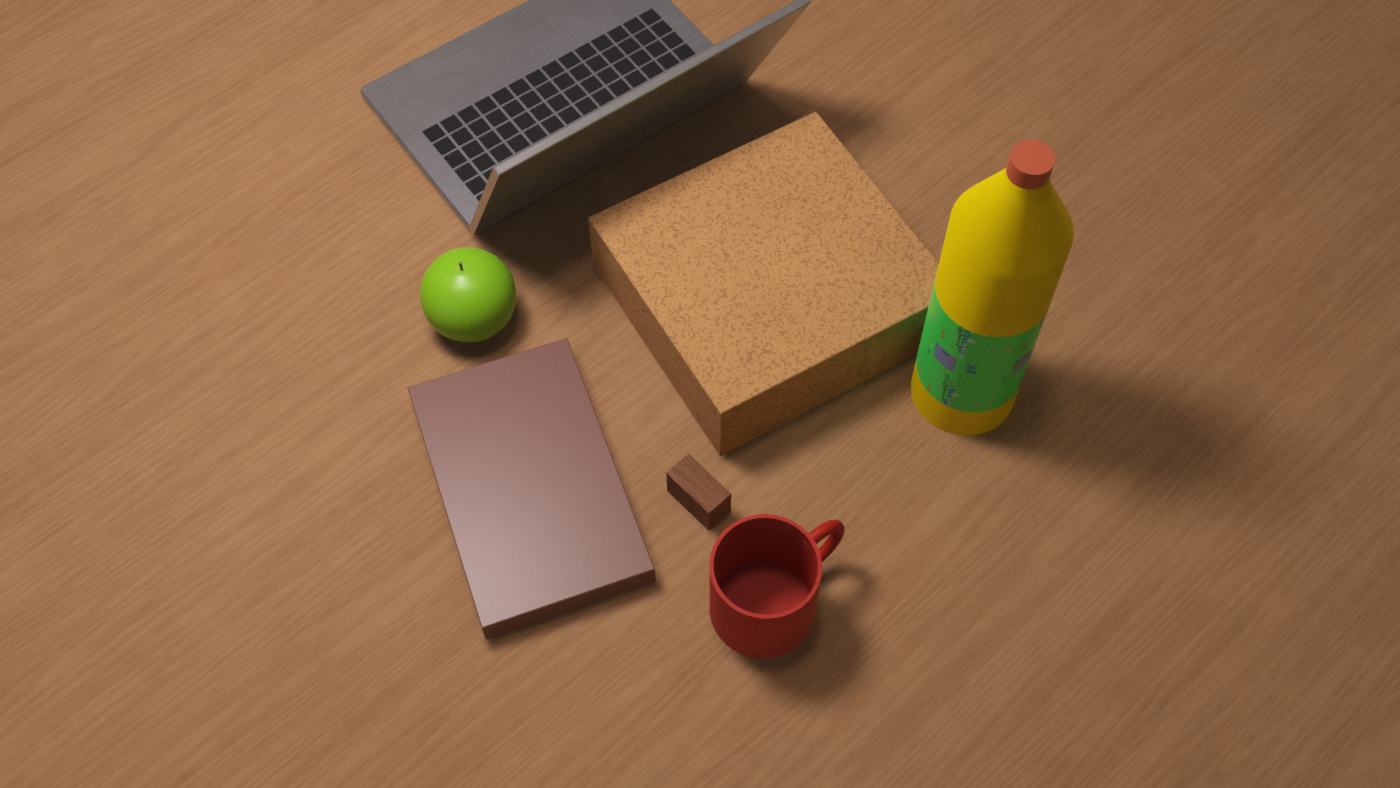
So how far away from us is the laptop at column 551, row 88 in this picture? ~1.4 meters
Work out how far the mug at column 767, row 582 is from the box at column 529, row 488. ~0.2 meters
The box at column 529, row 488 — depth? ~1.2 meters
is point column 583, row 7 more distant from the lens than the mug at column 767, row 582 yes
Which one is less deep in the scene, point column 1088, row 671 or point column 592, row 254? point column 1088, row 671
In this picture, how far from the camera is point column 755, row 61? ~1.3 meters
